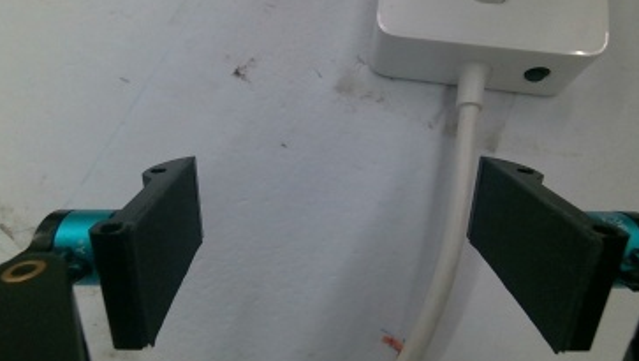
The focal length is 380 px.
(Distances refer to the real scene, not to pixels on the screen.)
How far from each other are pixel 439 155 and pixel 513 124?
0.117 ft

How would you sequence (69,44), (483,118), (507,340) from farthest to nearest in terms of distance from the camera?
(69,44), (483,118), (507,340)

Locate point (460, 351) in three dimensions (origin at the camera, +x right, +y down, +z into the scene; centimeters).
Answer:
(5.2, 6.3, 14.4)

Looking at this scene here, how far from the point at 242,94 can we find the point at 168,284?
11.5cm

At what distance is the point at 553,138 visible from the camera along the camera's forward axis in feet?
0.546

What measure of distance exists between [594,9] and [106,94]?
21.4cm

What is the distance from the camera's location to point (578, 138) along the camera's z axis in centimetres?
16.6

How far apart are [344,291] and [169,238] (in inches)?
3.37

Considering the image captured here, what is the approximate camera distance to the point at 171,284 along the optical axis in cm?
8.5

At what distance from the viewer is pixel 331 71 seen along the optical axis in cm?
18.0

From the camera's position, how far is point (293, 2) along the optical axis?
193 mm

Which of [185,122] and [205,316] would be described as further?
[185,122]

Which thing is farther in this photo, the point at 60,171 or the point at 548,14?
the point at 60,171

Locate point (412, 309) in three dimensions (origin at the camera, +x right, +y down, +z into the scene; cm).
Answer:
(3.6, 4.9, 14.9)

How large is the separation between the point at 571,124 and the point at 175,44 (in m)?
0.187

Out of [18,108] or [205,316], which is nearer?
[205,316]

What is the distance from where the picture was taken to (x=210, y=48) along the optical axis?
0.187 m

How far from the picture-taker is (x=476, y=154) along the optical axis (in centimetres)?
16.6

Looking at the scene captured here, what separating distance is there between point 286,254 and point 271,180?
0.107 feet

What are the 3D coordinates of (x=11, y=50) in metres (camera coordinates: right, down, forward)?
(-0.164, -0.069, 0.193)

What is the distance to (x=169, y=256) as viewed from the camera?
0.277ft

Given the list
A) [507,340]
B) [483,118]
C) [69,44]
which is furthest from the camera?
[69,44]

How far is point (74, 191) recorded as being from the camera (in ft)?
0.552
